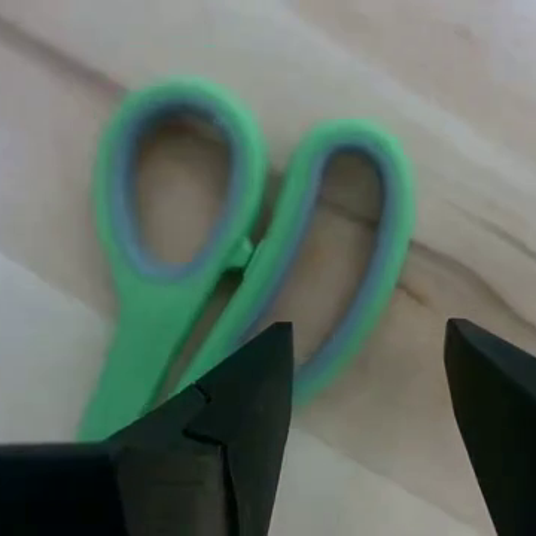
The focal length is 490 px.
Operator: To aim at the green scissors seen at column 164, row 291, where should the TCP go, across and up or down?
[A] right: 1.9 inches, then up: 0.4 inches [B] left: 1.9 inches, then up: 0.4 inches
Robot: B
Operator: Tell me how far into the scene the green scissors seen at column 164, row 291 sits, measured from the camera.
[A] 1.5 inches [B] 2.6 inches [C] 4.4 inches
Robot: C
